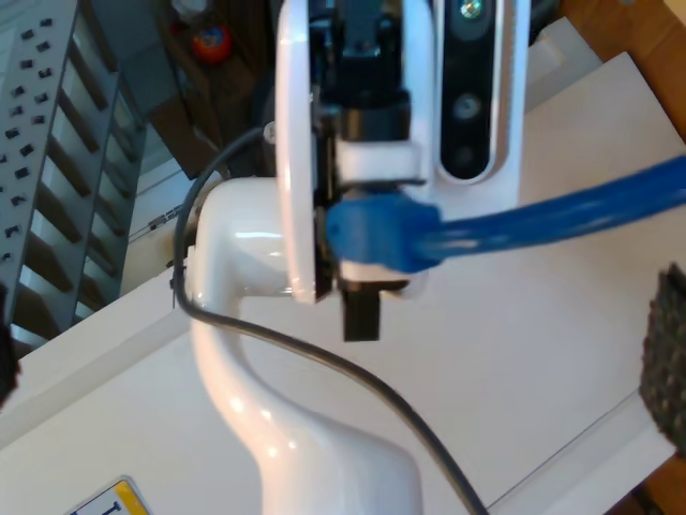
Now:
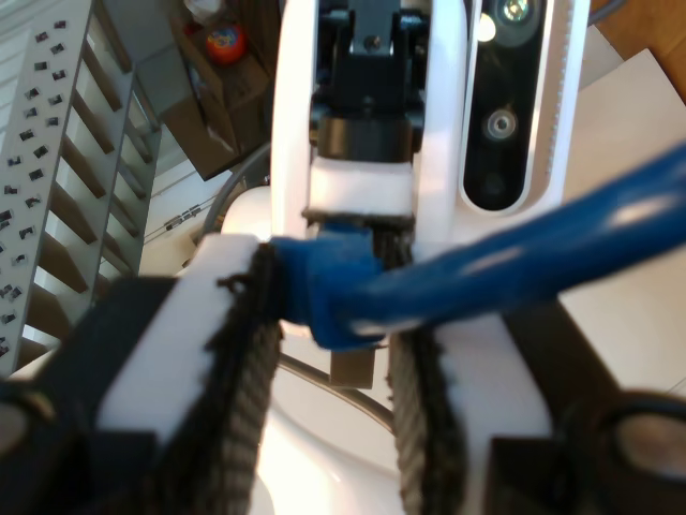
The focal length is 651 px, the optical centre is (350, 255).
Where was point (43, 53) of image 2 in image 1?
[29, 51]
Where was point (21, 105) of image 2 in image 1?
[7, 103]
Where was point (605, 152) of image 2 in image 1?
[585, 152]
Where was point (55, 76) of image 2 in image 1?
[41, 74]
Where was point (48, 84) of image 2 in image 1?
[34, 82]
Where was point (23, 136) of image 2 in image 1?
[8, 134]
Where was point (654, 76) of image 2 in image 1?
[632, 78]
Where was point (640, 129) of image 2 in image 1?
[619, 129]
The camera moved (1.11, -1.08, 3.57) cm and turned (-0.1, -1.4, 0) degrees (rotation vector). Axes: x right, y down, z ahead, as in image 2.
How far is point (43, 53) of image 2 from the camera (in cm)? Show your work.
Match in image 1: (29, 51)
Lens distortion: small
Corrected for the turn = (29, 51) rotated by (0.1, 1.4, 0) degrees = (48, 52)
Parallax in x = 48 - 43 = 5 px, too small to triangulate
Depth ≈ 307.7 cm
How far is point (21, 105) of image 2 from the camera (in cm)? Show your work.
Match in image 1: (7, 103)
Lens distortion: small
Corrected for the turn = (7, 103) rotated by (0.1, 1.4, 0) degrees = (27, 104)
Parallax in x = 27 - 21 = 6 px, too small to triangulate
Depth ≈ 300.0 cm
